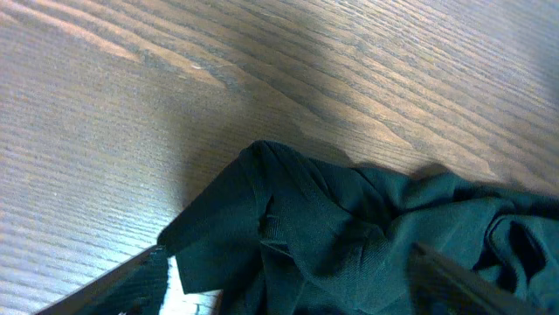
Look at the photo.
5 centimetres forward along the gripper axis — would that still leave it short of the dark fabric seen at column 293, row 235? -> Yes
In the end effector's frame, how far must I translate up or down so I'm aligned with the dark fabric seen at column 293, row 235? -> Down 5.8 centimetres
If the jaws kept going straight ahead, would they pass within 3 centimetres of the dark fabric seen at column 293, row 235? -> No
